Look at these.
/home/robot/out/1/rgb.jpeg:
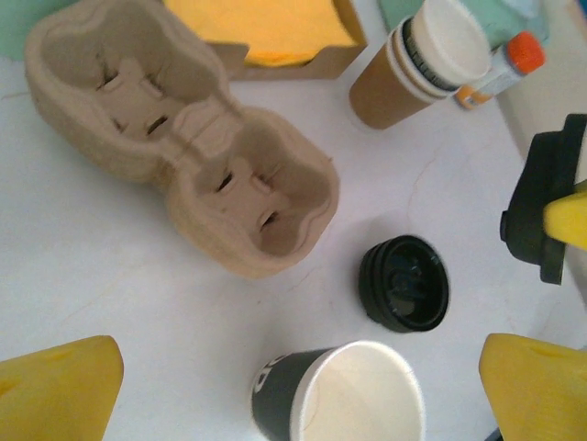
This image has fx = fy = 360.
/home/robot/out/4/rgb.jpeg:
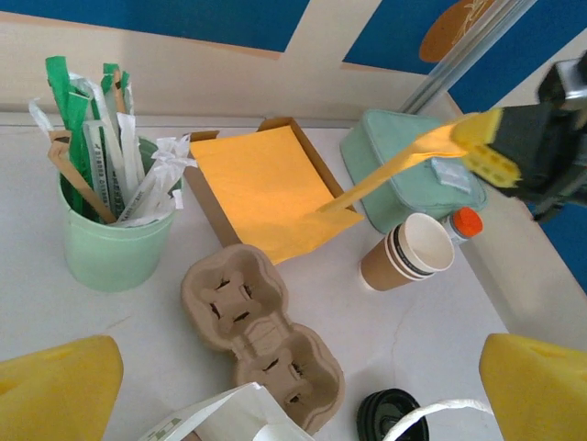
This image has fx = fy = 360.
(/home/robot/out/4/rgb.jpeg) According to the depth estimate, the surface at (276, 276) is 41.8 cm from the camera.
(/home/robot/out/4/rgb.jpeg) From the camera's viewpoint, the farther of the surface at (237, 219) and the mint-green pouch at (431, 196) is the mint-green pouch at (431, 196).
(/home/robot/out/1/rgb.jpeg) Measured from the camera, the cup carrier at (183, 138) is 22.6 cm away.
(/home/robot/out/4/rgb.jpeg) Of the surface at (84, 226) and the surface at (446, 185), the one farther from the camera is the surface at (446, 185).
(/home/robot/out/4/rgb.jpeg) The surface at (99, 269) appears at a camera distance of 36.2 cm.
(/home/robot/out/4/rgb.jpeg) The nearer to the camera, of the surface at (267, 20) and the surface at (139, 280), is the surface at (139, 280).
